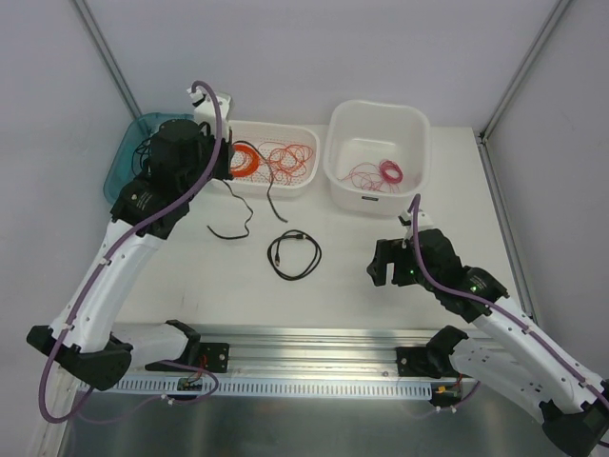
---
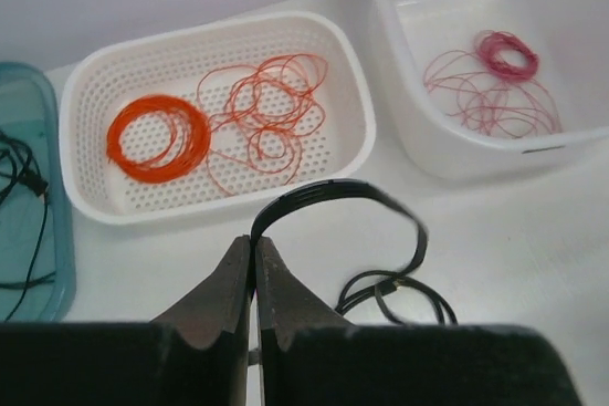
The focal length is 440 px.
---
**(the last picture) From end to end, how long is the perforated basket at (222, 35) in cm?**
35.9

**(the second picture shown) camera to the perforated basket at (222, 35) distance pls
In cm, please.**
55.6

